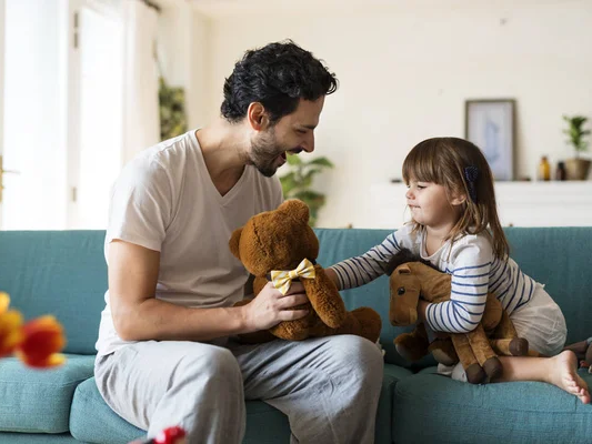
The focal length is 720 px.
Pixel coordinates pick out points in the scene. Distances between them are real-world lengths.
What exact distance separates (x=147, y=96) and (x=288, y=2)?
1701 millimetres

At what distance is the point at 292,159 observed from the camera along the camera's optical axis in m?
6.68

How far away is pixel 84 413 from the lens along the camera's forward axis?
172cm

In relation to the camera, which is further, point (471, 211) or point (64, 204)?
point (64, 204)

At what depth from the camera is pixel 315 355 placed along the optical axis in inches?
62.7

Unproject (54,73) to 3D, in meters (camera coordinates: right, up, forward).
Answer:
(-1.67, 1.03, 4.98)

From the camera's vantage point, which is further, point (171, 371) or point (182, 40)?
point (182, 40)

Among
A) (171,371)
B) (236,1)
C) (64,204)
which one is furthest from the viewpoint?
(236,1)

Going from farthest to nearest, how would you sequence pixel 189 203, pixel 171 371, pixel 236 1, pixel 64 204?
pixel 236 1 → pixel 64 204 → pixel 189 203 → pixel 171 371

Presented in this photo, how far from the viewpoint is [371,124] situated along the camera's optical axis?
6.84 meters

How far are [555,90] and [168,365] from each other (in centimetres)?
583

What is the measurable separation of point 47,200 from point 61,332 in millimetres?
4581

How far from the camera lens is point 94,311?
2373 mm

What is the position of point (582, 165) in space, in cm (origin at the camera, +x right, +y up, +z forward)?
(248, 48, 617)

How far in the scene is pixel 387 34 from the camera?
6857mm

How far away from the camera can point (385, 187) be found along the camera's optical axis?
6.48 metres

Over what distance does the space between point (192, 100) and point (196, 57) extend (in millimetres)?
465

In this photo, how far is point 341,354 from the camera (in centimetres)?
155

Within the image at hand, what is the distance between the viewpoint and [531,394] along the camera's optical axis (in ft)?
5.21

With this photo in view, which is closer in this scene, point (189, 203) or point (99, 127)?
point (189, 203)

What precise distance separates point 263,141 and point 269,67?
0.61 feet

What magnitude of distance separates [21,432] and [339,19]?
5849 millimetres

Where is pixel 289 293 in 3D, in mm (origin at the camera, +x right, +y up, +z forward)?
(-15, -160, 1602)
